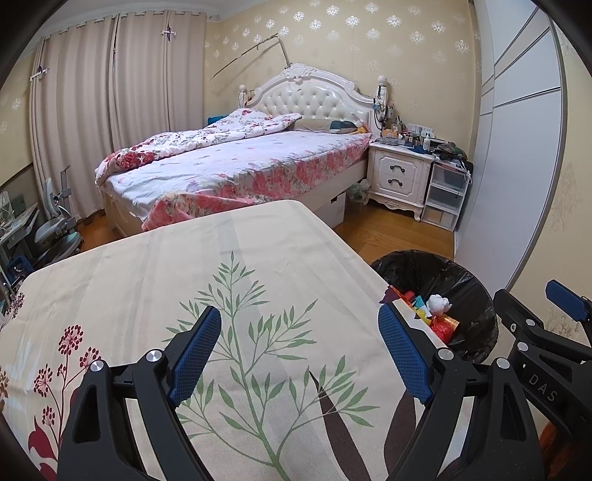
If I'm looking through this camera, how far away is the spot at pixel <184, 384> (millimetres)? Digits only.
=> 64
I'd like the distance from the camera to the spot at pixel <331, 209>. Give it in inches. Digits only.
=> 57.8
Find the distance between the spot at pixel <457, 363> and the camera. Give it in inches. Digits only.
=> 2.4
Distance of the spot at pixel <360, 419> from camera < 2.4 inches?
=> Nope
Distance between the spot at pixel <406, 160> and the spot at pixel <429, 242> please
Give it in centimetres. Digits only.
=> 66.1
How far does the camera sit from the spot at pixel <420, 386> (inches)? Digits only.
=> 2.4
